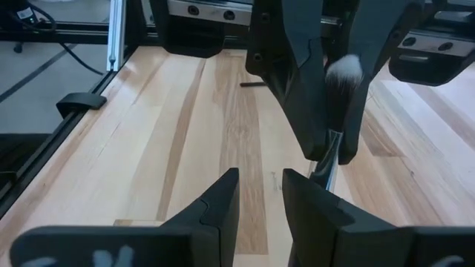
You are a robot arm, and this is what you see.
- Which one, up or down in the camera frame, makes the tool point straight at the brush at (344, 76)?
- The gripper should go up.
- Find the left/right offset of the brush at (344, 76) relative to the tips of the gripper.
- Just about 2.9 centimetres to the right.
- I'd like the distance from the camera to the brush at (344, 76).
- It's about 9.0 centimetres away.
